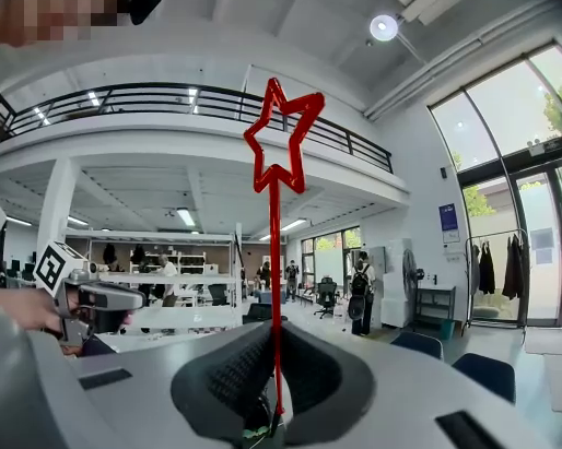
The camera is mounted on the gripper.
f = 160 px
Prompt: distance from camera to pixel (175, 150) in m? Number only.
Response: 1.59

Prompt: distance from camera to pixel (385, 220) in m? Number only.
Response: 3.98

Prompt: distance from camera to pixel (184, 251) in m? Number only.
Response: 5.57

